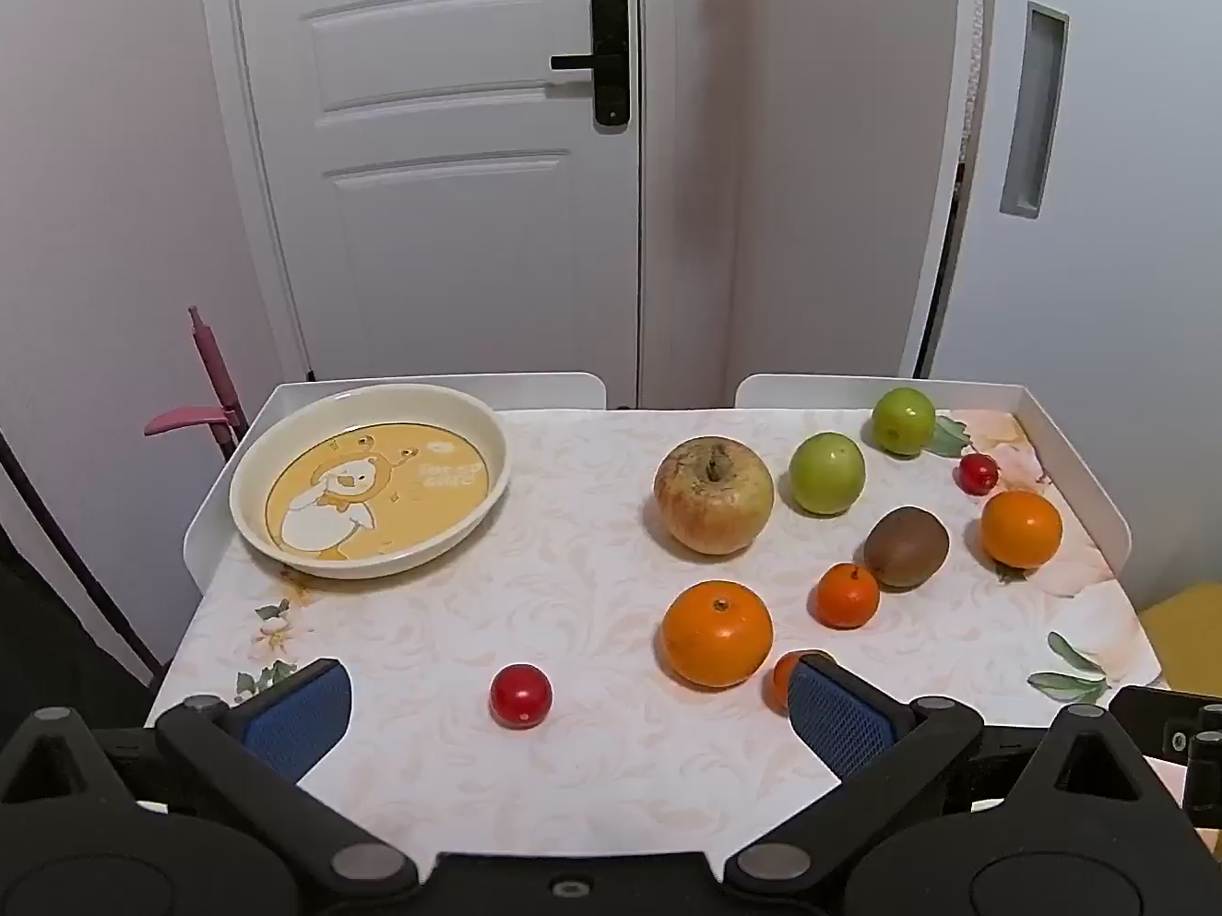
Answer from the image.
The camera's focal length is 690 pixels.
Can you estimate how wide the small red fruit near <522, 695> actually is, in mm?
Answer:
Around 31 millimeters
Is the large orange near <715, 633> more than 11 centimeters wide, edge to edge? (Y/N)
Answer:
N
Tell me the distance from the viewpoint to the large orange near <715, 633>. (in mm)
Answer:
Around 333 millimeters
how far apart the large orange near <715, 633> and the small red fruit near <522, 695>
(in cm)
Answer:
Around 10.0 centimeters
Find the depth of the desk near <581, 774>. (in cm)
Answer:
Around 31.9 centimeters
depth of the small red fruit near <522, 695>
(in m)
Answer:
Around 0.334 meters
